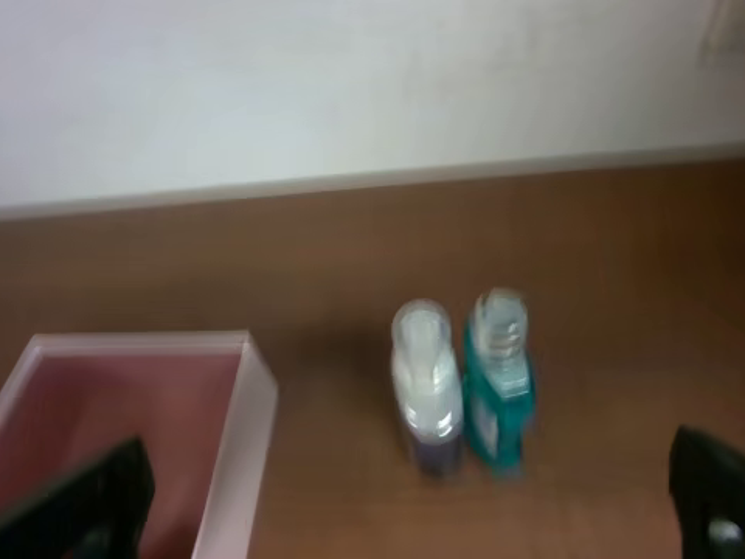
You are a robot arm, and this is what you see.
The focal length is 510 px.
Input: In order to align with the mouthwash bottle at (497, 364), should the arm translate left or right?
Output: Right
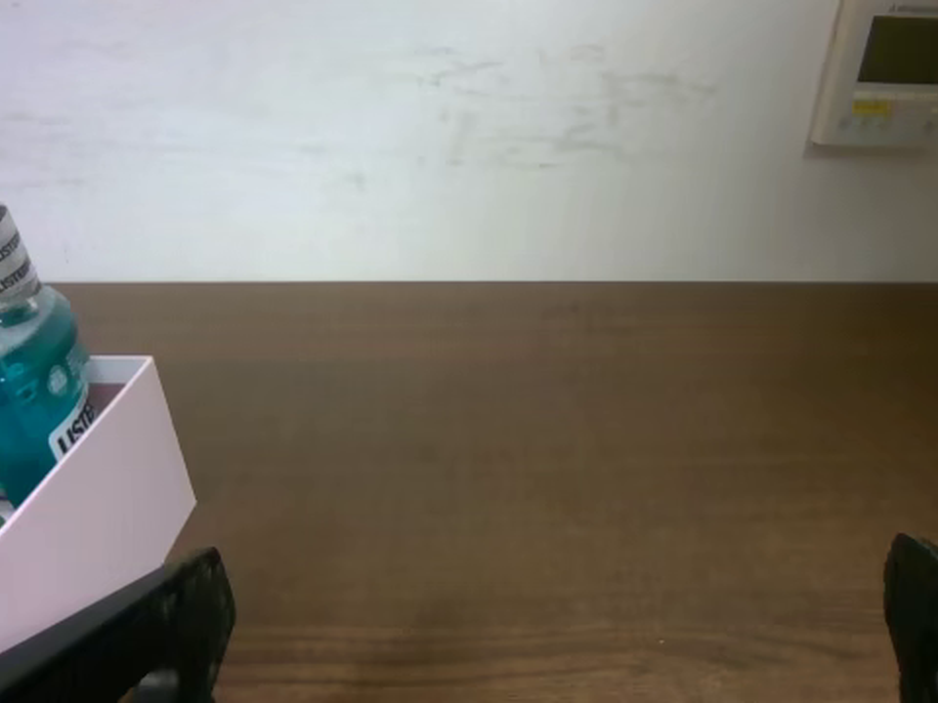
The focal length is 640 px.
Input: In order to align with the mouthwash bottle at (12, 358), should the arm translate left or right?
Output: Left
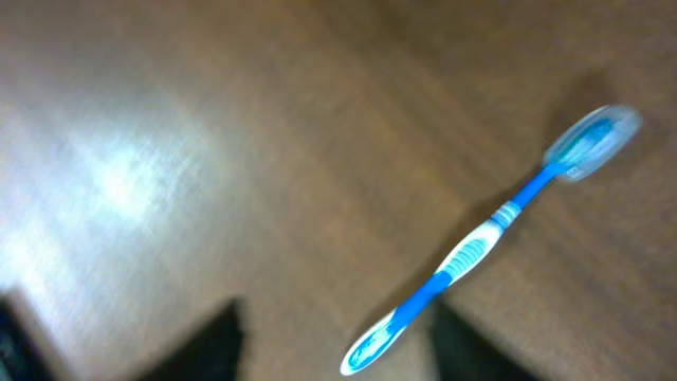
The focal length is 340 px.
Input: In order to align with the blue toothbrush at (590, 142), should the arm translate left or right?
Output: Right
